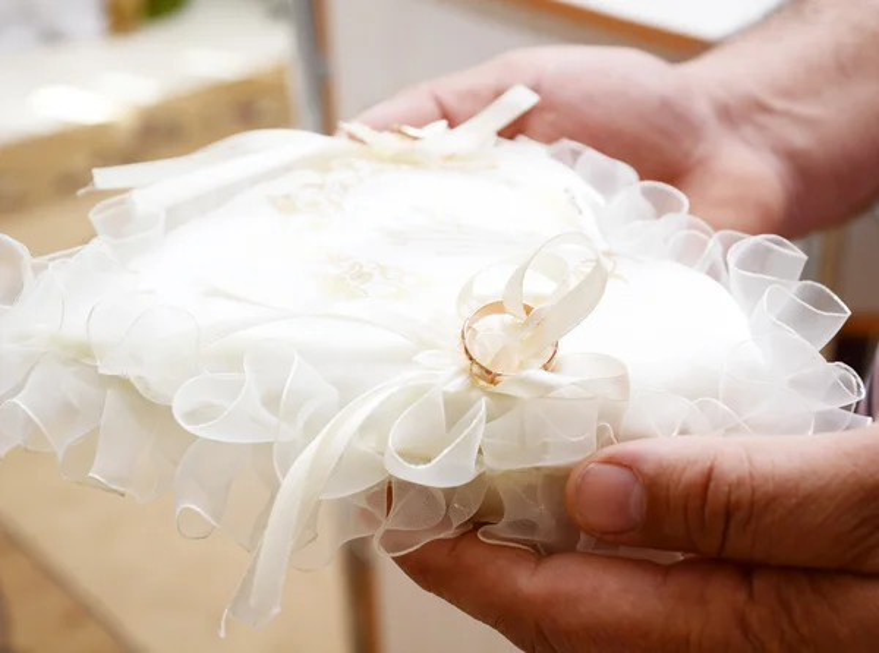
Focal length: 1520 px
The segment joining the ivory ribbon at 416,388 and the gold wedding ring at 472,357 has a length of 1.4 cm.
Measured from the camera, the gold wedding ring at 472,357 is 34.2 cm away.
Taking depth into account, pixel 126,281 and the ribbon tail at 308,501 are 7.4 cm apart.
Seen from the camera, pixel 538,419 lies at a depth of 34.1 cm.
